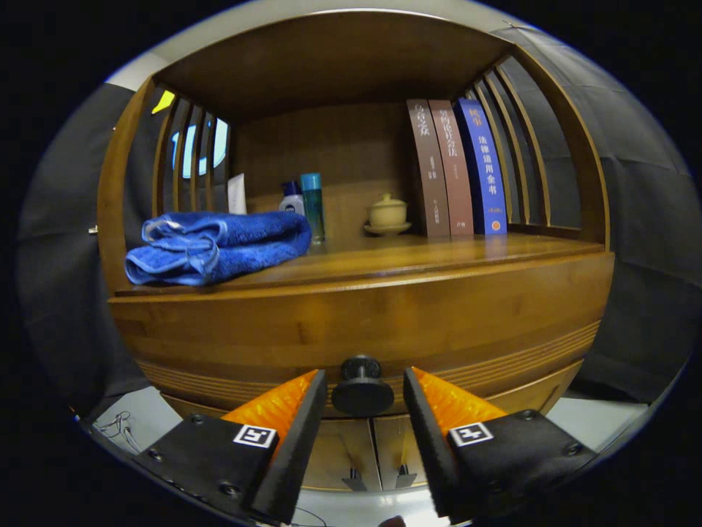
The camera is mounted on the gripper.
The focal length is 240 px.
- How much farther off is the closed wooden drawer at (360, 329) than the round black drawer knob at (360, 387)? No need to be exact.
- around 0.03 m
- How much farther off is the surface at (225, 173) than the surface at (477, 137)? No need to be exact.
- around 0.16 m
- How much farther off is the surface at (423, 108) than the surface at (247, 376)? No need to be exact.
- around 0.14 m
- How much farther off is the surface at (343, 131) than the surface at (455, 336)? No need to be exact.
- around 0.31 m
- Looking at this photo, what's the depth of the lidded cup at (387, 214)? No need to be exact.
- around 0.39 m
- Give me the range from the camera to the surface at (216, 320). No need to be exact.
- around 0.15 m
